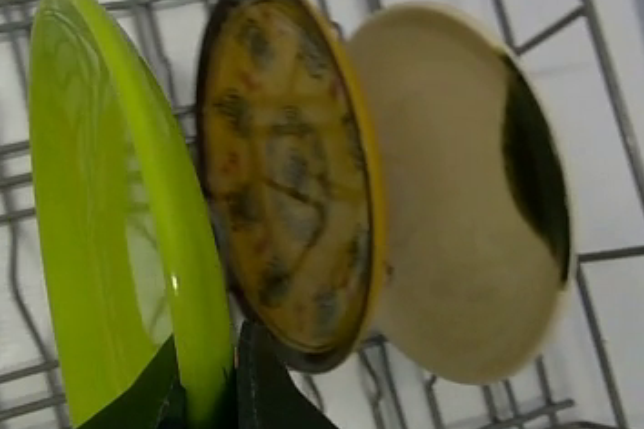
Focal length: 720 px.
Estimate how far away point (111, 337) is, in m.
0.217
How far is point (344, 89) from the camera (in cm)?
21.2
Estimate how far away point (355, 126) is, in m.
0.211
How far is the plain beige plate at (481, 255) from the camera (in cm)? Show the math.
True size ≈ 13.4 cm
Opposite edges: (447, 9), (484, 381)
Apparent size = √((484 − 447)² + (381 − 9)²) = 374 px
Distance = focal length × true size / apparent size = 720 × 13.4 / 374 = 25.8 cm
